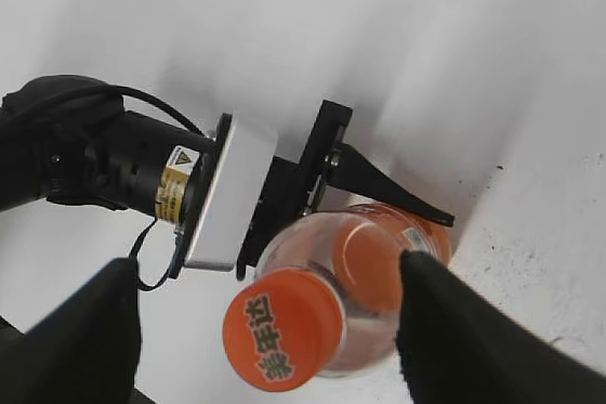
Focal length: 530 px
Q: Give me the width of the orange cap near x=284, y=322, please.
A: 0.033 meters
